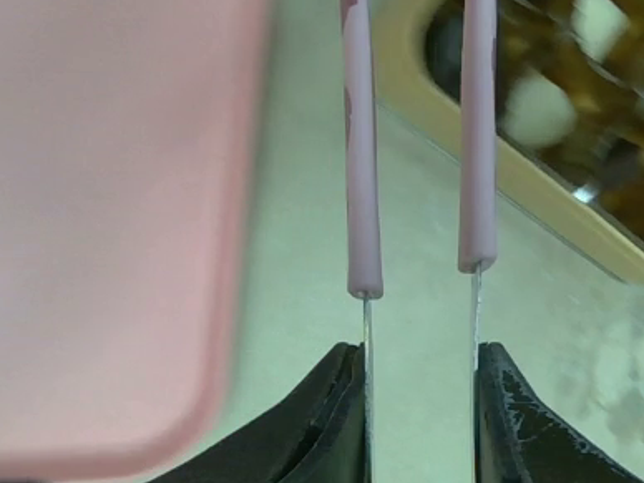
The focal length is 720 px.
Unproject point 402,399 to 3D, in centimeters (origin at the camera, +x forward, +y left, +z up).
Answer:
(30.0, -3.4, -6.6)

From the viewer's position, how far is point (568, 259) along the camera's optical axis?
0.311 m

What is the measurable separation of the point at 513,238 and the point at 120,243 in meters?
0.155

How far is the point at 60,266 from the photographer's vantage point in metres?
0.257

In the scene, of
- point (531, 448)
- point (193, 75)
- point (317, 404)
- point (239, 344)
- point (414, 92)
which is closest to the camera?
point (531, 448)

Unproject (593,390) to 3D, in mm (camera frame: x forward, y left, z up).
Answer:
(326, -130, -72)

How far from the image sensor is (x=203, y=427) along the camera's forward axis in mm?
279

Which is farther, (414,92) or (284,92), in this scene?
(284,92)

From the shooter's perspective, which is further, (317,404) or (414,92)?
(414,92)

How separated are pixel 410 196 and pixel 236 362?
3.63 inches

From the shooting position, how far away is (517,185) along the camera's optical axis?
0.874 feet

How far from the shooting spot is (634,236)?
0.249m

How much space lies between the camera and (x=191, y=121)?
0.853ft

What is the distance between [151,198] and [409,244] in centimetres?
9.8

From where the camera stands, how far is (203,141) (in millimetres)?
262

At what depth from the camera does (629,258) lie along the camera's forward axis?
263mm

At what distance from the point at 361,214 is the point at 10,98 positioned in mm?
160
